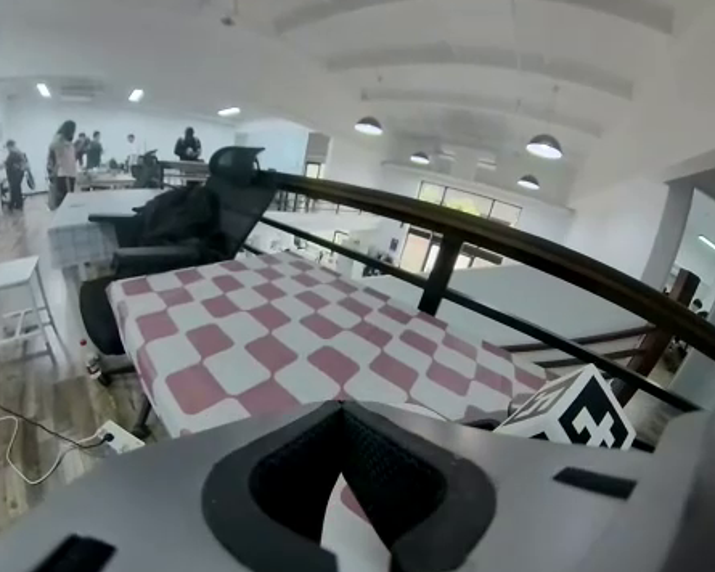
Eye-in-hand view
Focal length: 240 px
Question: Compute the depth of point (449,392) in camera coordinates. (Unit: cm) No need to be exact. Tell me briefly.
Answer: About 39 centimeters.

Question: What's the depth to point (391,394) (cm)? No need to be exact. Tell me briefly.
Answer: Roughly 36 centimeters from the viewpoint.

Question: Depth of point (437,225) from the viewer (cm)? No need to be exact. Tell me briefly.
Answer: About 66 centimeters.

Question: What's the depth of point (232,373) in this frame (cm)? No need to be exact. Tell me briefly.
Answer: Estimated at 32 centimeters.

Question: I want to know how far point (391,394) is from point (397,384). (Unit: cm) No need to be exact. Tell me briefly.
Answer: Somewhere around 3 centimeters.

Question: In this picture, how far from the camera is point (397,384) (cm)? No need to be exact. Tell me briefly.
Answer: About 39 centimeters from the camera.

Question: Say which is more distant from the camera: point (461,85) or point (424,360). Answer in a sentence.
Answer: Point (461,85), it's more distant.

